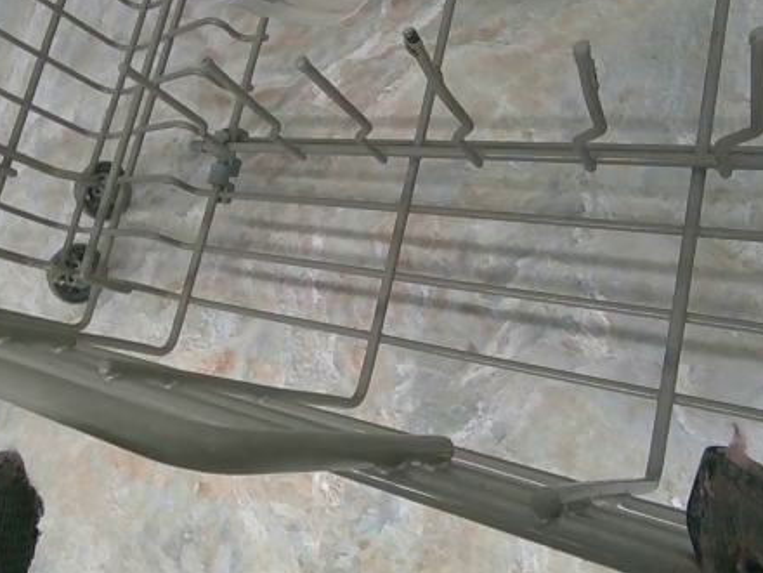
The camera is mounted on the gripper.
Figure out the distance from the fingertips to the rack seen at (417, 150). Give it in cm. Reply in plain English.
=> Distance from the fingertips to the rack seen at (417, 150): 20.6 cm.
